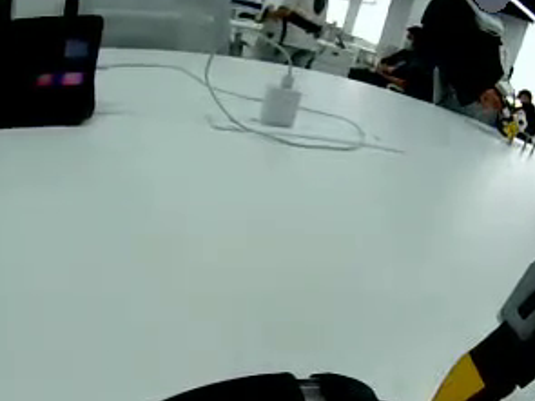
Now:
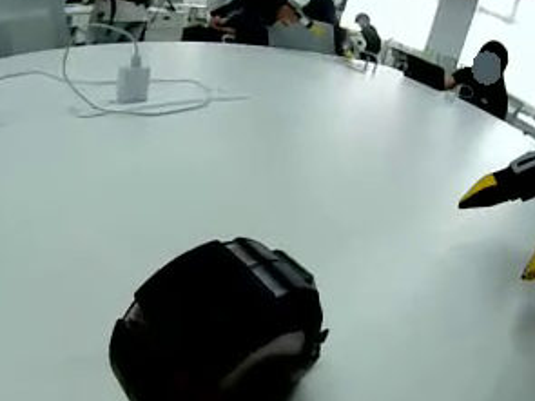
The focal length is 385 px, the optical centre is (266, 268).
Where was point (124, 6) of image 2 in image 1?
[294, 31]
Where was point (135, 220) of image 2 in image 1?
[234, 260]
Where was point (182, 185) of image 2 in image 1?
[302, 233]
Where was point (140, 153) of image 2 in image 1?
[267, 183]
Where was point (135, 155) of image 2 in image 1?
[261, 183]
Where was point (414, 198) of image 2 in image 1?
out of view
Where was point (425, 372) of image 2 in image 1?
out of view
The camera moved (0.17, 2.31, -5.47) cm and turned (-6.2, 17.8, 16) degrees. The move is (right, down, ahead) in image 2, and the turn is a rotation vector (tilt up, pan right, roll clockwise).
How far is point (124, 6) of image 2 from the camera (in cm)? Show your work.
Match in image 1: (294, 31)
Lens distortion: too large to triangulate
Depth ≈ 217.8 cm
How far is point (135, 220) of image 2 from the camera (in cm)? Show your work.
Match in image 1: (234, 260)
Lens distortion: too large to triangulate
Depth ≈ 29.1 cm
